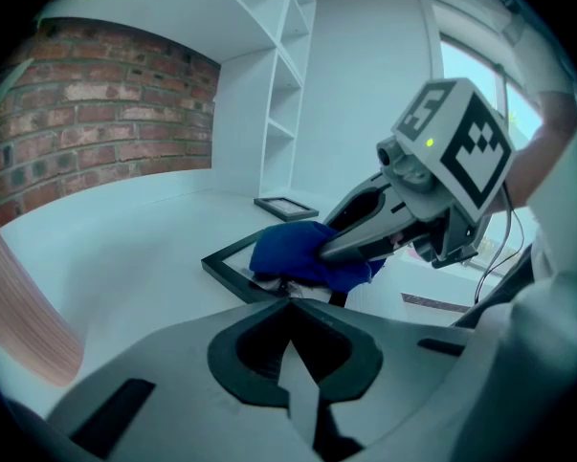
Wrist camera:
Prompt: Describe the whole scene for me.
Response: A gripper with a black-and-white marker on it is holding a bunched blue cloth over a dark frame lying on a white surface. Another, smaller frame lies behind it, near some white shelves. There's a brick wall on the left and a bright window on the right, with part of a person's arm in view.

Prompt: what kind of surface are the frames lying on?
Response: A smooth white countertop or desk

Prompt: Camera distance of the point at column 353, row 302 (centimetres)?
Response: 13.7 cm

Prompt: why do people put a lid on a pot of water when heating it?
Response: It traps heat so it boils faster

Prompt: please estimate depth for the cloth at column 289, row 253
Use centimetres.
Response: 13.9 cm

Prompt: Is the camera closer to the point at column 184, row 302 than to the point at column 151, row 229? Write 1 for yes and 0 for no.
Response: 1

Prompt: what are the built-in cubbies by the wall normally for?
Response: Storing or displaying things

